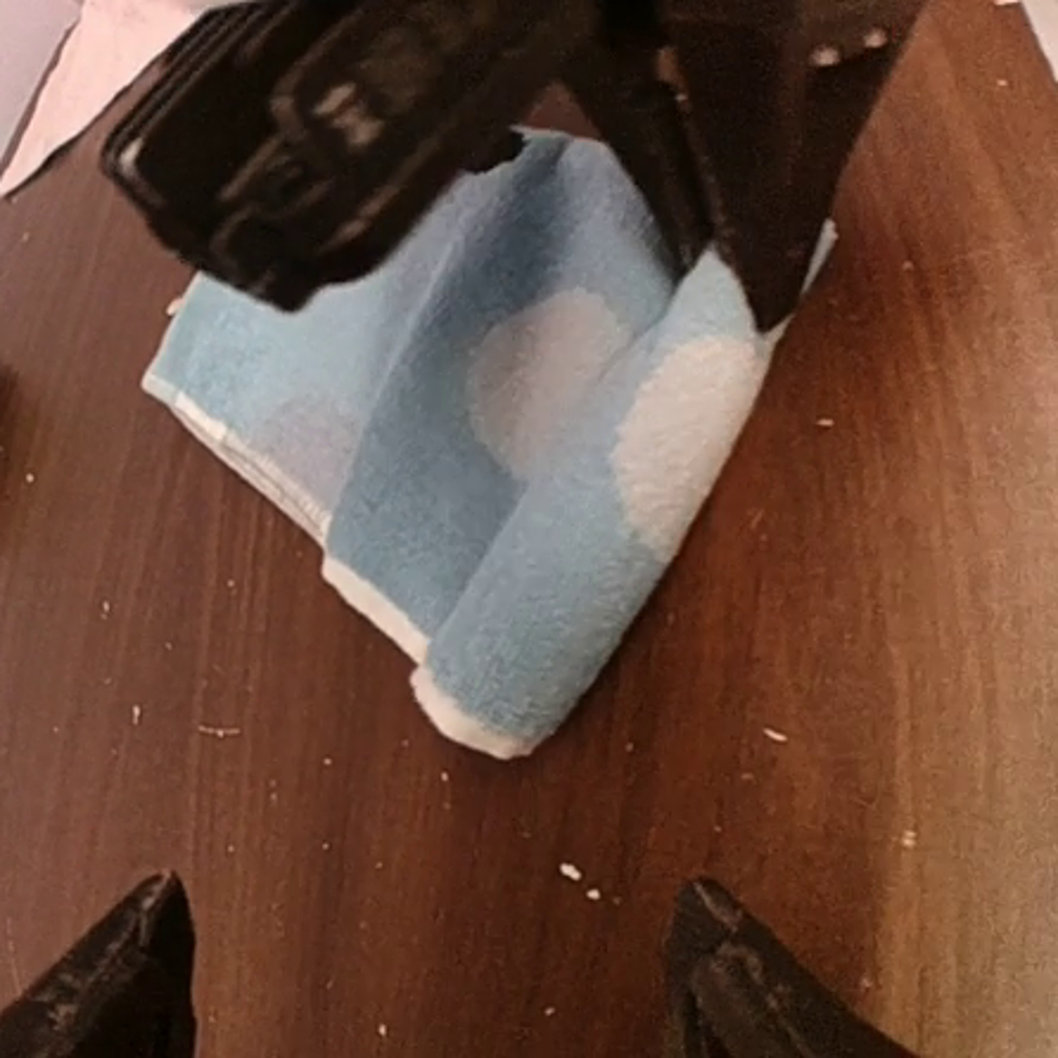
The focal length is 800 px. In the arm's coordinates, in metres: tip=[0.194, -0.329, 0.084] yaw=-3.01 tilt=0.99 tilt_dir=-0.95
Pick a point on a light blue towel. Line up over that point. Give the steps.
Light blue towel: pixel (496, 423)
Going straight down, the gripper lands at: (633, 887)
Error right in the picture ≈ -0.020 m
Error up in the picture ≈ 0.106 m
Picture right, in the arm's axes = (cos(yaw), sin(yaw)) = (cos(-3.01), sin(-3.01)) = (-0.991, -0.131)
Picture up, in the arm's axes = (-sin(yaw), cos(yaw)) = (0.131, -0.991)
Move = error right * picture right + error up * picture up = -0.020 * (-0.991, -0.131) + 0.106 * (0.131, -0.991) = (0.034, -0.102) m
Target = tip + move = (0.194, -0.329) + (0.034, -0.102) = (0.228, -0.431) m
Distance to move = sqrt(0.034^2 + (-0.102)^2) = 0.108 m
Lined up to begin with (within 0.02 m)? 0.108 >= 0.02, so no
